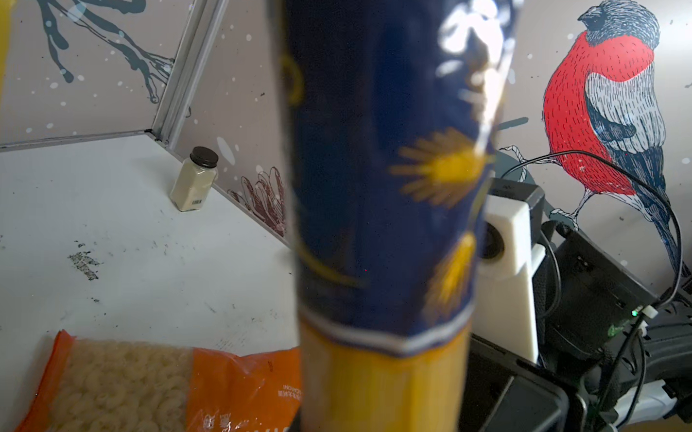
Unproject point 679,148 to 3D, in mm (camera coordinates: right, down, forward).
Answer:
(536, -101, 481)

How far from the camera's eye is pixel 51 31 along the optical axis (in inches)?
19.39

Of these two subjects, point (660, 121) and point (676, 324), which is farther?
point (660, 121)

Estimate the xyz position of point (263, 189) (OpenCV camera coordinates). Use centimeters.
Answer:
(-18.5, -6.0, 75.7)

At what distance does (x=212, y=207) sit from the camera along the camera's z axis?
2.148 ft

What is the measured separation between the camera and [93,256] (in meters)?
0.458

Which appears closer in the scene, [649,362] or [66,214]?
[649,362]

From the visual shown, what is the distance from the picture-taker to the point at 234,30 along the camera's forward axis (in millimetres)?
661

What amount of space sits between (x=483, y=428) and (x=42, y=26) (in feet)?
2.239

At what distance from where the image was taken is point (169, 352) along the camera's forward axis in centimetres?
38.1

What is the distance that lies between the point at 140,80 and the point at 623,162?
0.898 meters

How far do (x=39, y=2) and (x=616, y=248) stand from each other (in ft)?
3.175

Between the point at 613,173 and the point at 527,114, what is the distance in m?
0.171

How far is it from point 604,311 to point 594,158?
0.443m

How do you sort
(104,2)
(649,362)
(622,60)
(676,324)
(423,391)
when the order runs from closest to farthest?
(423,391) → (649,362) → (676,324) → (622,60) → (104,2)

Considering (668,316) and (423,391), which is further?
(668,316)

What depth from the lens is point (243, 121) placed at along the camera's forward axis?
28.30 inches

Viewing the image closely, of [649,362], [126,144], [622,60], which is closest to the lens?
[649,362]

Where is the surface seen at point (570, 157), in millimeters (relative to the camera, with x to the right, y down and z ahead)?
(388, -96, 533)

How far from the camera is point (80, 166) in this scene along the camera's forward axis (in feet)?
1.831

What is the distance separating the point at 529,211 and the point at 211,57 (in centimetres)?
73.6

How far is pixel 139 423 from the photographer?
1.055 ft

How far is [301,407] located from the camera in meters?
0.069
